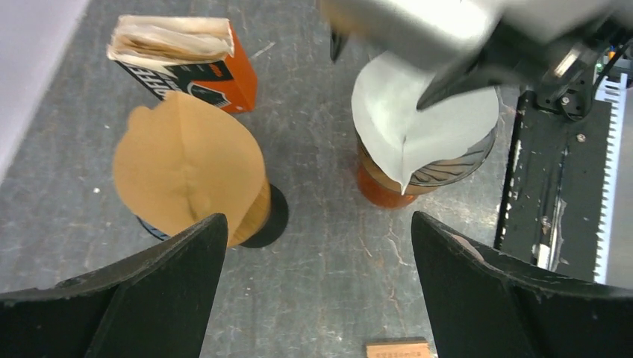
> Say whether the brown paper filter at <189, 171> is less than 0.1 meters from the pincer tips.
no
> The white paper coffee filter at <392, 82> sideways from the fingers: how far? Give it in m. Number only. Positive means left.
-0.056
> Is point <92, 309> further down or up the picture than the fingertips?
down
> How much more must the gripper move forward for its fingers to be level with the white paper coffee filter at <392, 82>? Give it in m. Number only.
0.130
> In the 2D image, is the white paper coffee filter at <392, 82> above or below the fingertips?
above
